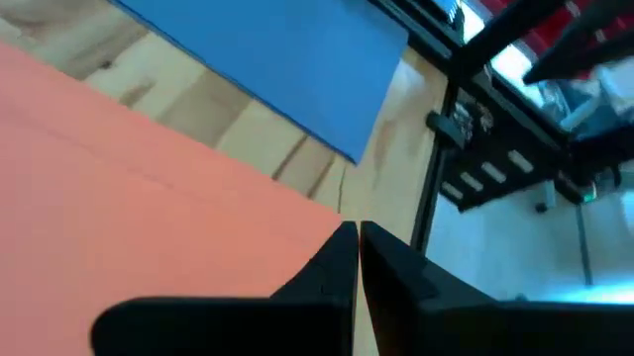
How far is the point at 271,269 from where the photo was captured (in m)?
0.219

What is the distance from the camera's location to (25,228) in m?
0.166

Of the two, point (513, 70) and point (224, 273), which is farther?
point (513, 70)

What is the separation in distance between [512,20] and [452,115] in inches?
4.85

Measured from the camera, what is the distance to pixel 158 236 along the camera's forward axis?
0.194m

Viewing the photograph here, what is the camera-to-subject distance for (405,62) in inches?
15.94

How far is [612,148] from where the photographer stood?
441mm

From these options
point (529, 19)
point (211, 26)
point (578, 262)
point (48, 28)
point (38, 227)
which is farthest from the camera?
point (578, 262)

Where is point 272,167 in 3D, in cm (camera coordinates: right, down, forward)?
(-3.7, -1.1, 25.3)

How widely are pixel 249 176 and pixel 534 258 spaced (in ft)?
6.338

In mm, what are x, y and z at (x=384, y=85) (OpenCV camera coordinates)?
(73, -109, 364)

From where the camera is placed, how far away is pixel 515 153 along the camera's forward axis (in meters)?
0.470

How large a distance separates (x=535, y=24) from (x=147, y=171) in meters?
0.422

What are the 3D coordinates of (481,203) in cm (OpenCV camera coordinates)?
(28.2, 3.8, 55.7)

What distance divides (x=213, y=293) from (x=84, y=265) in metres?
0.070

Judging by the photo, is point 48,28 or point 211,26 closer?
point 48,28

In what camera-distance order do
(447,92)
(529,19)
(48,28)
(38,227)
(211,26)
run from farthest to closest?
1. (447,92)
2. (529,19)
3. (211,26)
4. (48,28)
5. (38,227)

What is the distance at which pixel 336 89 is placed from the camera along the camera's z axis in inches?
12.72

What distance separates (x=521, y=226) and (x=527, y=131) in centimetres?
158.9

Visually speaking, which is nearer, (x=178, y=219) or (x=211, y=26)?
(x=178, y=219)

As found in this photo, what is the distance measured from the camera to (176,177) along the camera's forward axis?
0.702 ft

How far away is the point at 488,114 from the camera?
452 mm

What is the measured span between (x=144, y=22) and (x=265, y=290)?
227mm
